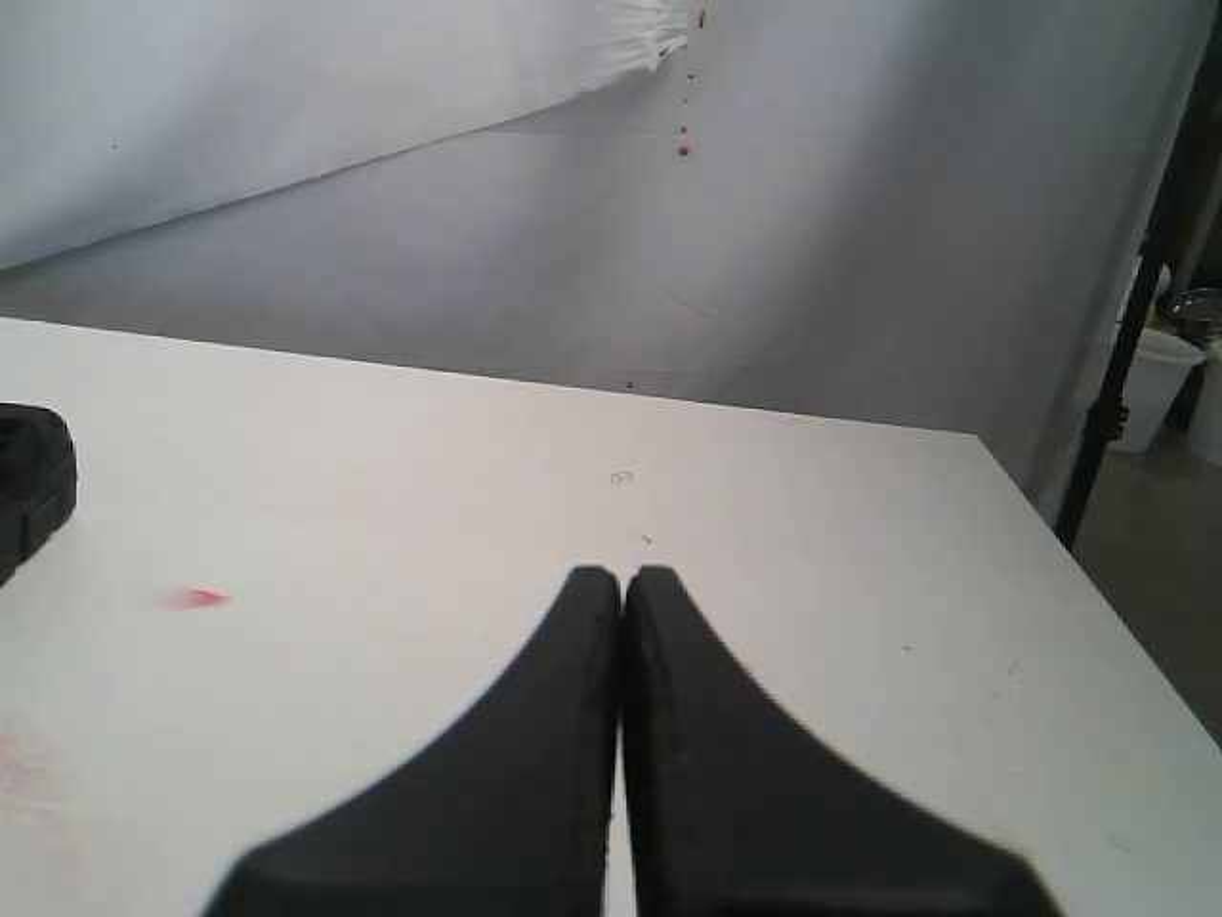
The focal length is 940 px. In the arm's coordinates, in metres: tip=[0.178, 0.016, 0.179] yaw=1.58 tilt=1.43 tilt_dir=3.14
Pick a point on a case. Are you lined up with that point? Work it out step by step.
Case: at (31, 478)
Going straight down, the gripper lands: below the picture
Offset right in the picture ~ -0.246 m
Offset up in the picture ~ 0.288 m
Picture right, in the arm's axes = (cos(yaw), sin(yaw)) = (cos(1.58), sin(1.58)) = (-0.009, 1.000)
Picture up, in the arm's axes = (-sin(yaw), cos(yaw)) = (-1.000, -0.009)
Move = offset right * picture right + offset up * picture up = -0.246 * (-0.009, 1.000) + 0.288 * (-1.000, -0.009) = (-0.286, -0.249) m
New position = tip + move = (0.178, 0.016) + (-0.286, -0.249) = (-0.108, -0.233) m
Length of the move = sqrt((-0.286)**2 + (-0.249)**2) = 0.379 m
Lined up (within 0.02 m)? 0.379 >= 0.02, so no
